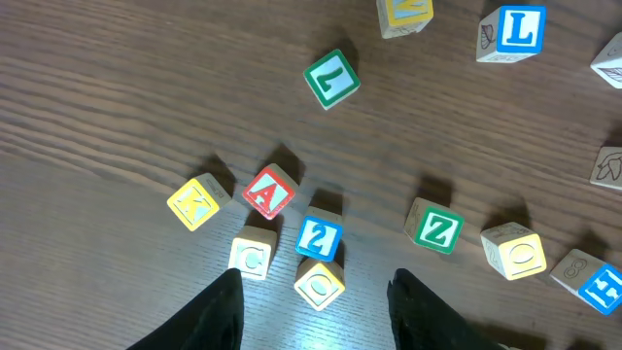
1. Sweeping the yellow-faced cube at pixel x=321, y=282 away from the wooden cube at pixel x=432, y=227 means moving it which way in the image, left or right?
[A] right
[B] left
[B]
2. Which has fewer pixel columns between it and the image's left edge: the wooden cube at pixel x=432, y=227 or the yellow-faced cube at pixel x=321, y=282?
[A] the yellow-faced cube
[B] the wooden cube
[A]
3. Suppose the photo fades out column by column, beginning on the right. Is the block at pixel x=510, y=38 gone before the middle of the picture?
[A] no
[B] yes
[B]
